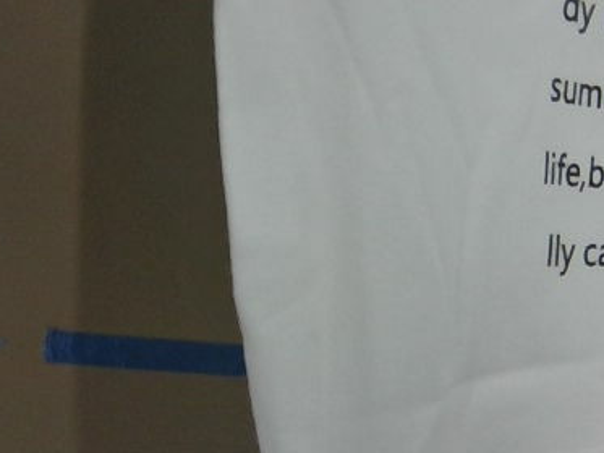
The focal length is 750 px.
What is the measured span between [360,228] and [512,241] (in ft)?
0.163

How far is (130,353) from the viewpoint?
21.9 cm

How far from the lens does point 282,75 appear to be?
0.646 feet

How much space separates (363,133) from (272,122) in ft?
0.088

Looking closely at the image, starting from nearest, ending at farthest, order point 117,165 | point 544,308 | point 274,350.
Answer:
point 274,350 < point 117,165 < point 544,308

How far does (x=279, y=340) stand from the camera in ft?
0.613

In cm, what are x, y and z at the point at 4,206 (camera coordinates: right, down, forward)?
(-8.3, -0.6, 20.7)

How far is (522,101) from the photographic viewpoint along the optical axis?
0.218 m

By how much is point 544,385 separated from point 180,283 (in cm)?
11.2

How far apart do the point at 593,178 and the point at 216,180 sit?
111 mm

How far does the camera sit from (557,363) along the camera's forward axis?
232 mm

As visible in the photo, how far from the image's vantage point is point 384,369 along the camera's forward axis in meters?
0.210

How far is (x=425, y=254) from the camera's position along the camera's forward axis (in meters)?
0.215

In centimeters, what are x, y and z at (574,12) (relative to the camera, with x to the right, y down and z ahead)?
(7.7, -6.1, 21.5)

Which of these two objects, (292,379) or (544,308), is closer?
(292,379)

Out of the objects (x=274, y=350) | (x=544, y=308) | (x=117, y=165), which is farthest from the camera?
(x=544, y=308)

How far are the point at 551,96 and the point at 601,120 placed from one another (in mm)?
17

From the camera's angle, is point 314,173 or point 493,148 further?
point 493,148

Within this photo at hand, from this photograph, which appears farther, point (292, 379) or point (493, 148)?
point (493, 148)

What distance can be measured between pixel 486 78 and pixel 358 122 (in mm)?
40

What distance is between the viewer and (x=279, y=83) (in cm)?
19.6

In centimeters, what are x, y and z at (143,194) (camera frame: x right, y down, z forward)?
(-4.5, -0.9, 21.1)

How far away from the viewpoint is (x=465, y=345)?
0.223 m
